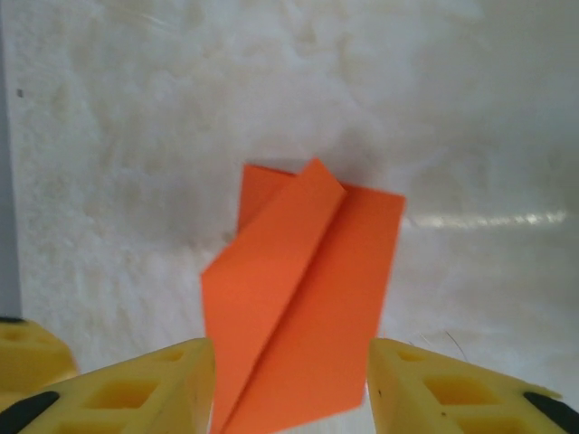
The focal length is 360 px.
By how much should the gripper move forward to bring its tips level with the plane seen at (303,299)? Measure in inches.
2.9 in
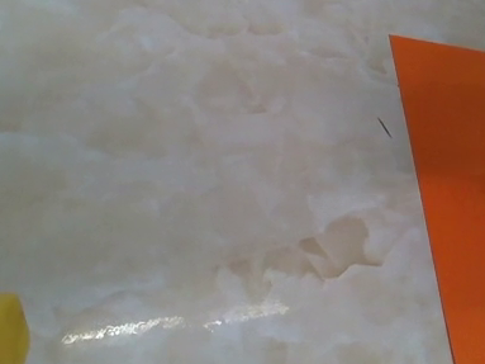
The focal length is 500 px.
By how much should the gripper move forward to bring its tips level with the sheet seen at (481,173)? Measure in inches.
7.5 in
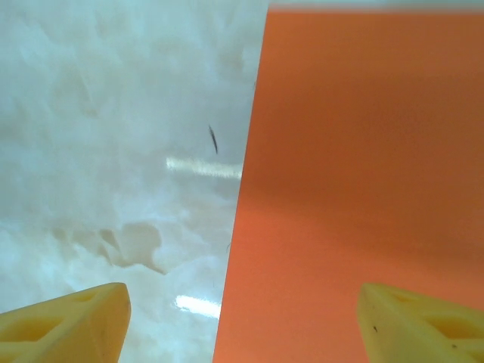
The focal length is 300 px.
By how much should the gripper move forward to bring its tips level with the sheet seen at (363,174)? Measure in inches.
1.8 in
